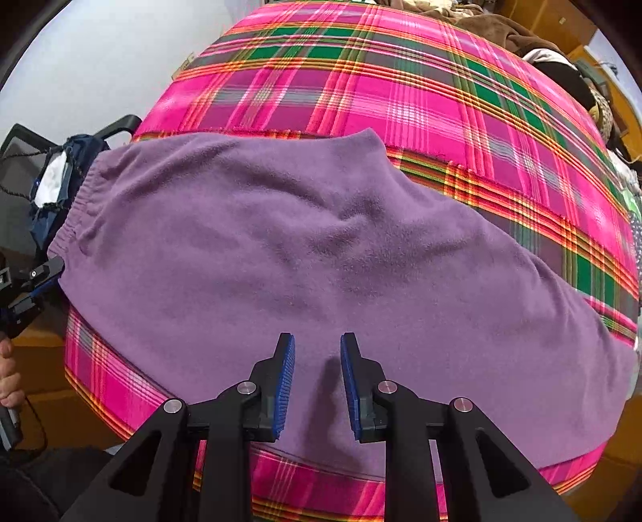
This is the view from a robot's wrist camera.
- Next, the distance between pixel (347,90) and the pink plaid bed cover at (401,80). Use cm. A rough figure will do. Answer in JSON.
- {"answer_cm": 6}
- Tell me which of the pink plaid bed cover at (401,80) and pixel (272,409) sits nearer to the lens. Answer in JSON.
- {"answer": "pixel (272,409)"}
- So how far away from us is pixel (220,144) in this picture? Use cm. A rough figure will do. Answer in JSON.
- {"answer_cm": 13}
- What's the camera depth reading for pixel (212,194)? Use cm. A rough figure will do. Answer in JSON.
- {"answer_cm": 13}
- Which one's nearer, pixel (347,90) or pixel (201,298)? Answer in JSON.
- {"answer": "pixel (201,298)"}
- How far is pixel (328,170) from where the picture was taken? Use cm. A rough figure will do. Answer in JSON.
- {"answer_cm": 14}
